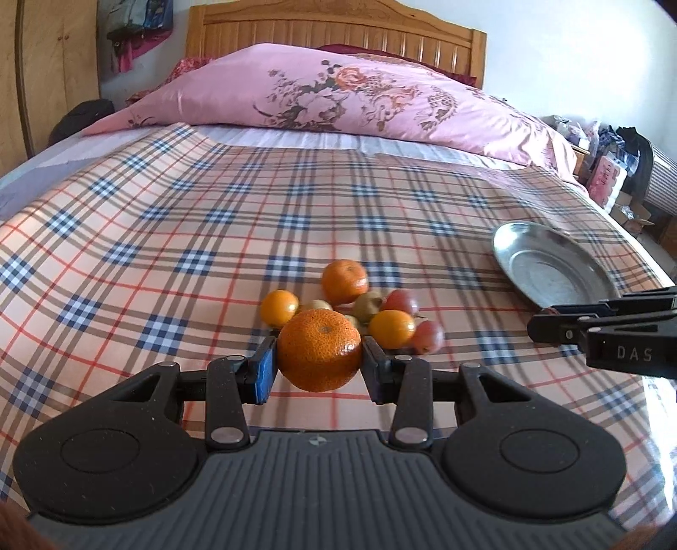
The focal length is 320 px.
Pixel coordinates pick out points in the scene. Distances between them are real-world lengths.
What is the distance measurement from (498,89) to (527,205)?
186.9 cm

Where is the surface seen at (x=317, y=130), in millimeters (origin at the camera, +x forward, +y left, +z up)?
(815, 12, 377)

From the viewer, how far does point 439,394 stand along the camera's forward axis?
9.1cm

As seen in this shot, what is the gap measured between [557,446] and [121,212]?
0.471 m

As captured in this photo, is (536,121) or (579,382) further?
(536,121)

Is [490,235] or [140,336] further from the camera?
[490,235]

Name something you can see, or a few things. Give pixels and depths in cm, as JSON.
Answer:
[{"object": "large mandarin", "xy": [320, 349], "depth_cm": 12.8}]

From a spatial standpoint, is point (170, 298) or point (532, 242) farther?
point (532, 242)

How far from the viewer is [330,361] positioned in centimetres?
12.7

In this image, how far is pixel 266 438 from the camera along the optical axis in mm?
59

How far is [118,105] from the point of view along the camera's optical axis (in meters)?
1.749

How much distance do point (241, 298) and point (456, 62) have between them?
6.922ft

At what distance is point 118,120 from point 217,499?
3.575 feet

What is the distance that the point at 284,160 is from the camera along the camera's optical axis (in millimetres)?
581

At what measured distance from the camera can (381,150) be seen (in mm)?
707

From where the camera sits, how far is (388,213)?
42.5 centimetres

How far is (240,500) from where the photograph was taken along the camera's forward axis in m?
0.042

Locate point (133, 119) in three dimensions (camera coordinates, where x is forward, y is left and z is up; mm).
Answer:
(762, 577, 454)
